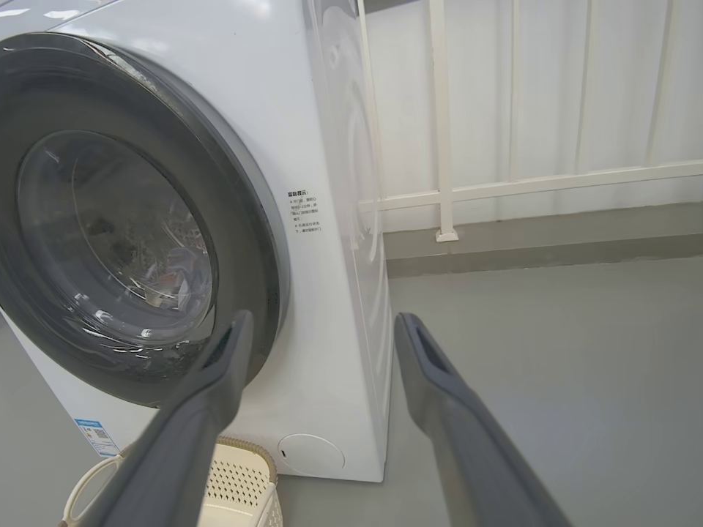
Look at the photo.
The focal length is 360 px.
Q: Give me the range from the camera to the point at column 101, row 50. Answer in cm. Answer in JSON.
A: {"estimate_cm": 28.9}
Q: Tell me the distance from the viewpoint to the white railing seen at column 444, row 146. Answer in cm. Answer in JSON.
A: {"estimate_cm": 109.6}
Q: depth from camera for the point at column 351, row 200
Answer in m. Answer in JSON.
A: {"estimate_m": 0.439}
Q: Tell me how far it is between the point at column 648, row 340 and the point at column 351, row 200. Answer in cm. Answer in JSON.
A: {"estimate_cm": 74.8}
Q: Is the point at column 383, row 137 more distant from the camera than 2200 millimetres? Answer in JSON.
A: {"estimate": false}
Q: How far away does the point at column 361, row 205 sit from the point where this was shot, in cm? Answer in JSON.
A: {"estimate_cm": 50.9}
